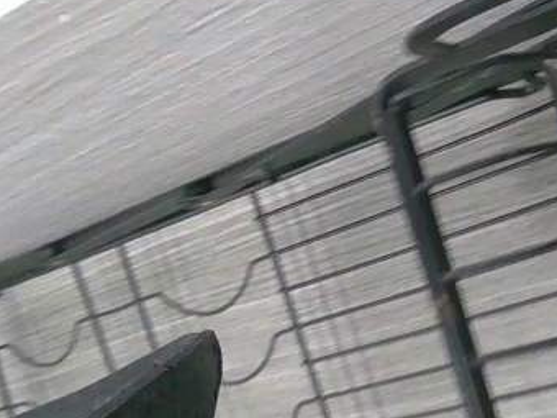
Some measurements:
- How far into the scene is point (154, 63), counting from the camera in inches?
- approx. 15.7in
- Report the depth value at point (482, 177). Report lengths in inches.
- approx. 11.8in
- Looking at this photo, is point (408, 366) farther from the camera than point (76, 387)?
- no
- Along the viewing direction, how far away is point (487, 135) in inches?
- approx. 11.7in
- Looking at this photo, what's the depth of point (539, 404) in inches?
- approx. 11.3in
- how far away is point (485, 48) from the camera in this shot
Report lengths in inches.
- approx. 11.6in
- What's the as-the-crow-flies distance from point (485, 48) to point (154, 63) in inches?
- approx. 7.2in
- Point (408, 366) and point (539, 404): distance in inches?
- approx. 2.5in
